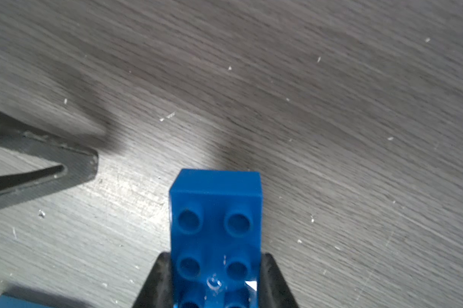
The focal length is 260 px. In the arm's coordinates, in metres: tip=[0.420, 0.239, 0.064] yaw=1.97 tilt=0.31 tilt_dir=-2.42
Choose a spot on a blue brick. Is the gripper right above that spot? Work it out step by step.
Blue brick: at (214, 199)
Spot straight below the gripper: (242, 267)
Offset right in the image: about -0.008 m
Offset up in the image: about 0.029 m
Image right, in the arm's axes = (cos(yaw), sin(yaw)) = (cos(1.97), sin(1.97)) = (-0.389, 0.921)
Image up, in the arm's axes = (-sin(yaw), cos(yaw)) = (-0.921, -0.389)
Move = offset right * image right + offset up * image up = -0.008 * (-0.389, 0.921) + 0.029 * (-0.921, -0.389) = (-0.024, -0.019) m
New position = tip + move = (0.420, 0.239) + (-0.024, -0.019) = (0.396, 0.220) m
Length of the move = sqrt((-0.024)^2 + (-0.019)^2) = 0.031 m
Lined up (within 0.02 m)? 0.031 >= 0.02, so no
